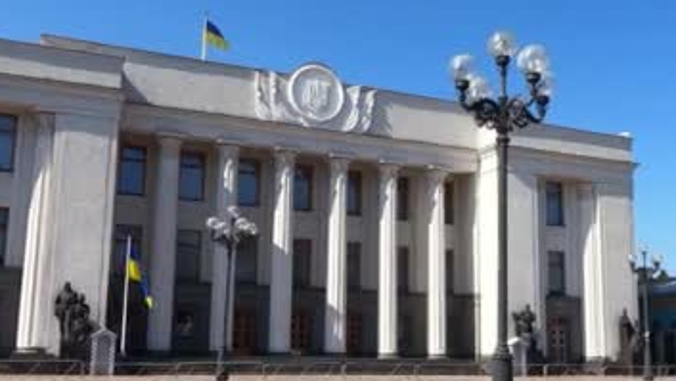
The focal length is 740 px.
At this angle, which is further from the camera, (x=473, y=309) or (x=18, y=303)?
(x=473, y=309)

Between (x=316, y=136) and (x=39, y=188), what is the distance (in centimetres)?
1328

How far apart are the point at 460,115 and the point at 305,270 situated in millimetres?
12524

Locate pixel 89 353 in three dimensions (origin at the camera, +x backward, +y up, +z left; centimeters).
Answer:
(-2936, -654, 998)

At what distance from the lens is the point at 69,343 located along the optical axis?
2925 cm

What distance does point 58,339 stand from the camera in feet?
97.7

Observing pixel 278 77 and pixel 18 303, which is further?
pixel 278 77

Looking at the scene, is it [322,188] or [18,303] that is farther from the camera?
[322,188]

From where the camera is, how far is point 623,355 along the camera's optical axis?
40.7m

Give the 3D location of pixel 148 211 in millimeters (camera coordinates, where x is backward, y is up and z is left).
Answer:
(-34886, -1013, 8944)

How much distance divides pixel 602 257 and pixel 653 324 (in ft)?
39.7

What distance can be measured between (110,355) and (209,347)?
5763 millimetres

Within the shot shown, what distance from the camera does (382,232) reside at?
3804 cm

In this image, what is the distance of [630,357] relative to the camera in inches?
1599

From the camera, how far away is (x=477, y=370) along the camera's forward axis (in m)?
37.1

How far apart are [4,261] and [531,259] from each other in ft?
86.4

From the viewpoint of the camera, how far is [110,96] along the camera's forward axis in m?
32.3

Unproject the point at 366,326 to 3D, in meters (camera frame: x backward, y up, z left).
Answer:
(-37.97, -7.08, -1.50)

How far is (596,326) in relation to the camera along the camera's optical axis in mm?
41193

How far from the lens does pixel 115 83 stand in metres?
32.5

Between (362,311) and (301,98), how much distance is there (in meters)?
11.4
